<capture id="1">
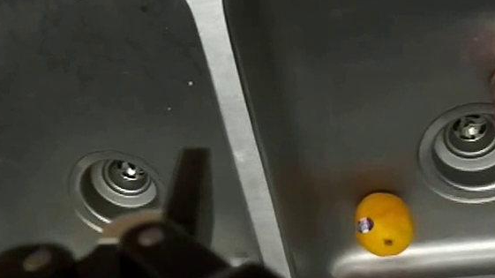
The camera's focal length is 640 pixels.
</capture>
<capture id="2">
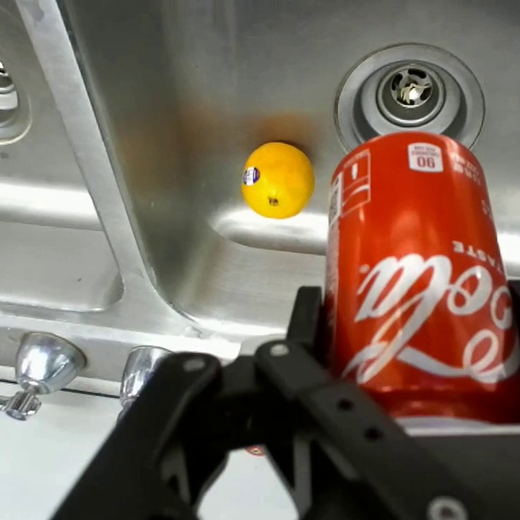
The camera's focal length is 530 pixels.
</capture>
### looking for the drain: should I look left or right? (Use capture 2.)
right

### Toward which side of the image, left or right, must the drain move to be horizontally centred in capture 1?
left

